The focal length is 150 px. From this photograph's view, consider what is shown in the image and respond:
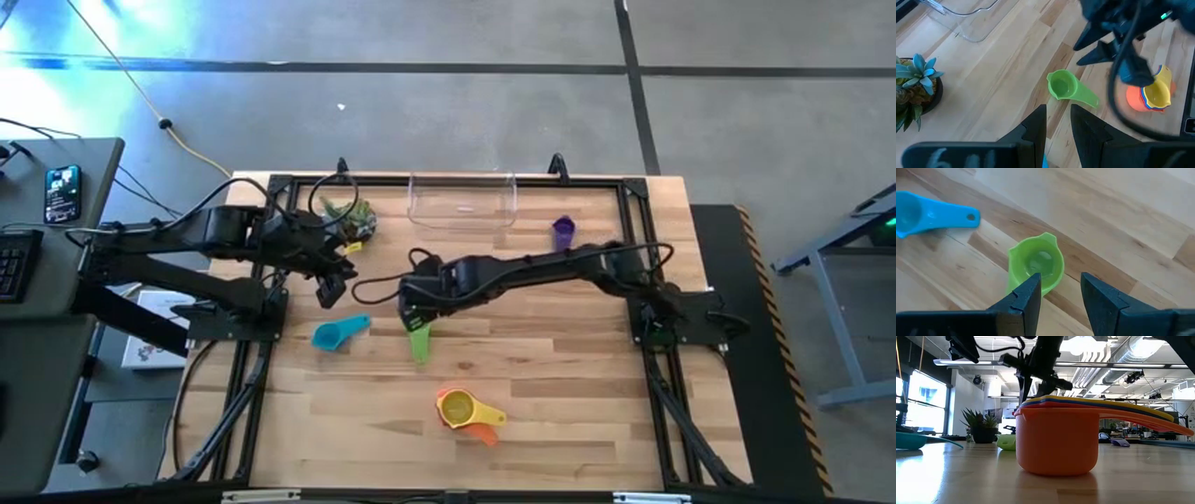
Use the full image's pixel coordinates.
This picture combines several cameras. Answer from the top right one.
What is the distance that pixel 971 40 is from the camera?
13.59 inches

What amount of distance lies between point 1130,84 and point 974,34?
13.24 inches

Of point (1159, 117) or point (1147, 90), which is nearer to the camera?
point (1147, 90)

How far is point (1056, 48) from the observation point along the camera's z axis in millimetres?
392

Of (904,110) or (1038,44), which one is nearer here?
(904,110)

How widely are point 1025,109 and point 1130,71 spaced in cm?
22.7

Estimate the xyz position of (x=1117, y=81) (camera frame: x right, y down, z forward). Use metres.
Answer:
(0.193, -0.010, 0.408)

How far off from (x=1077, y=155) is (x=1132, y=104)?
18.9 centimetres

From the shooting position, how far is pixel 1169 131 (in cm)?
40.5

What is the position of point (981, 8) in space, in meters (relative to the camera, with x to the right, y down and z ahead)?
(-0.159, -0.188, 0.370)

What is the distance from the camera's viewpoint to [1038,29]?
1.294ft

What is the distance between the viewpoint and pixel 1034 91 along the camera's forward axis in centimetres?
34.8

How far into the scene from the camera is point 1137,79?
168mm

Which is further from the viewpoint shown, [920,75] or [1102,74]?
[1102,74]

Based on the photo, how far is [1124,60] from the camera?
174 mm

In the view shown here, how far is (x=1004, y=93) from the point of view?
33.1cm

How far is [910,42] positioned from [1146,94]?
1.721ft
